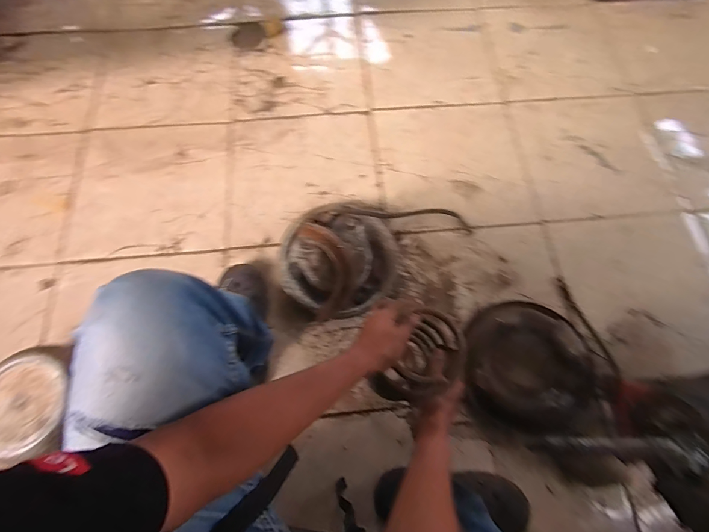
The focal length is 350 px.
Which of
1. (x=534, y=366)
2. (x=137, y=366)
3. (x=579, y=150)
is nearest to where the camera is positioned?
(x=137, y=366)

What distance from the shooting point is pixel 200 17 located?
122.5 cm

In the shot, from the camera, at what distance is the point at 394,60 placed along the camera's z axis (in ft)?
3.630

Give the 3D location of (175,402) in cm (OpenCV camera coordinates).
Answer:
(-18.2, 13.8, 35.6)

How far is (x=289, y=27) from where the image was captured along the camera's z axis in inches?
45.37

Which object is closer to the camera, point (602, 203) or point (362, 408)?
point (362, 408)

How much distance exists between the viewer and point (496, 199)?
930mm

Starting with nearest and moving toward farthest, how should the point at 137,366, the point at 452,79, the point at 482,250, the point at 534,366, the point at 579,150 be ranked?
the point at 137,366 → the point at 534,366 → the point at 482,250 → the point at 579,150 → the point at 452,79

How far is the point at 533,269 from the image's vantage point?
0.865 m

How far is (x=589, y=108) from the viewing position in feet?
3.461

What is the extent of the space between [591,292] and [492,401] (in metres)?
0.381

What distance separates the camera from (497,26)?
1140mm

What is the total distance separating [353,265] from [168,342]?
525 millimetres

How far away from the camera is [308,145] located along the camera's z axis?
3.282ft

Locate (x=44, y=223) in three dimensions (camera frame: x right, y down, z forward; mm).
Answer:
(-798, -109, 905)

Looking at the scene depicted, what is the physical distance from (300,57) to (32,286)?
970mm

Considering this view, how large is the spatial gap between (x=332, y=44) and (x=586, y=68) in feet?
2.668

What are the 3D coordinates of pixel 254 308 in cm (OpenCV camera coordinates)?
(-22.8, 9.7, 80.5)

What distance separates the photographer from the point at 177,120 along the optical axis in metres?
1.039

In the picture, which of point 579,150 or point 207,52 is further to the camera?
point 207,52

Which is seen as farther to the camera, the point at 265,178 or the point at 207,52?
the point at 207,52

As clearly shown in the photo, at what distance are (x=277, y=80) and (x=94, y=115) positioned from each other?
553 mm

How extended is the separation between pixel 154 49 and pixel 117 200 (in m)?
0.559
